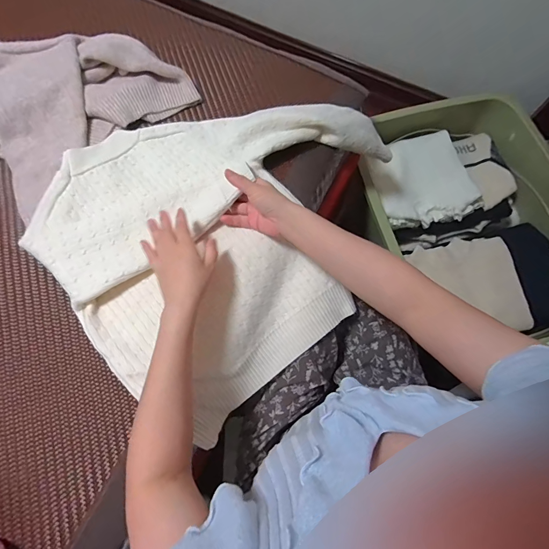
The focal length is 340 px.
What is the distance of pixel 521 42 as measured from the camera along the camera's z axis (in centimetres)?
100.5

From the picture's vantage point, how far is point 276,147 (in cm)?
55.8

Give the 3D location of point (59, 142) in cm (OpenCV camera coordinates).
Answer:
(-36.6, -22.5, 57.7)

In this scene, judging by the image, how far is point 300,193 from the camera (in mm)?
592

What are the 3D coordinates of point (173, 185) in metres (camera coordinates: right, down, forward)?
(-0.167, -0.146, 0.558)

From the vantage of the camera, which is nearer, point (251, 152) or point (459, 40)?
point (251, 152)

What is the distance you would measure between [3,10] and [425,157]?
1.006 meters

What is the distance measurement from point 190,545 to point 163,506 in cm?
8.8

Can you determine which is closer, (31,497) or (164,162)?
(31,497)

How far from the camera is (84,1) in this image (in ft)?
2.509

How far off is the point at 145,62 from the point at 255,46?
0.789 ft

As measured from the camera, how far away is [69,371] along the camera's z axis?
1.571 feet

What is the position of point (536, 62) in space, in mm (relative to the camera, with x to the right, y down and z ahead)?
(790, -638, 1021)

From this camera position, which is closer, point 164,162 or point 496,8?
point 164,162

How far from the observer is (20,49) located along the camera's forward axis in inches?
23.51

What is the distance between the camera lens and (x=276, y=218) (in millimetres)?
484

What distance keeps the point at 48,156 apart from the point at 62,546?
0.566 meters

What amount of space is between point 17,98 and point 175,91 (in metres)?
0.261

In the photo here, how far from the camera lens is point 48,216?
1.710ft

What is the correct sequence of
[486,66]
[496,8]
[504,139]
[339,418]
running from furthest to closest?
1. [486,66]
2. [496,8]
3. [504,139]
4. [339,418]

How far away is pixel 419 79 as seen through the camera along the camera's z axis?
1.533m

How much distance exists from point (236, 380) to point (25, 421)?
0.931 feet

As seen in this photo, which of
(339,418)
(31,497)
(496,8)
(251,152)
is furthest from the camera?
(496,8)
